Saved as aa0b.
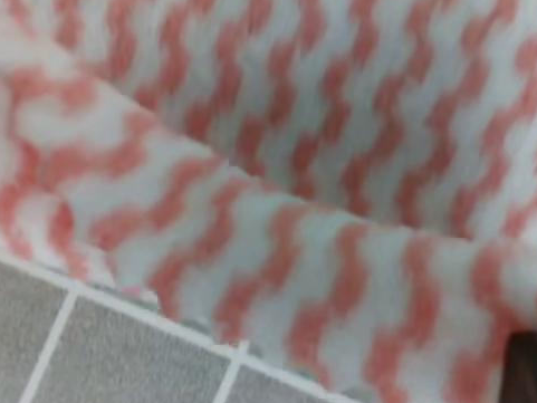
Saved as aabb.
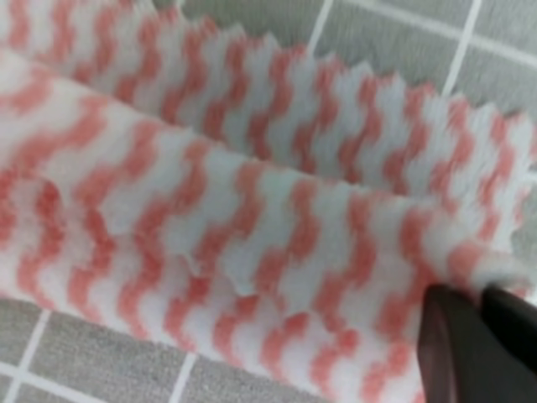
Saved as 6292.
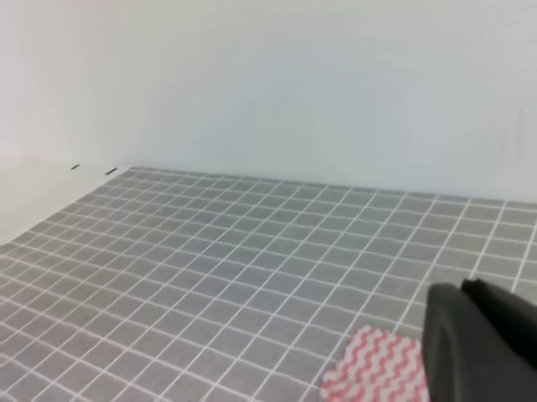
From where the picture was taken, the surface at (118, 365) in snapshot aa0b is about 20.3cm away.
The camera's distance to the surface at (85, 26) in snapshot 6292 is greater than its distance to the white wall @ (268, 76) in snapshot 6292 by 15.9cm.
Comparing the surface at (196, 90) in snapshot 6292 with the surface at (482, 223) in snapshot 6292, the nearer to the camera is the surface at (482, 223) in snapshot 6292.
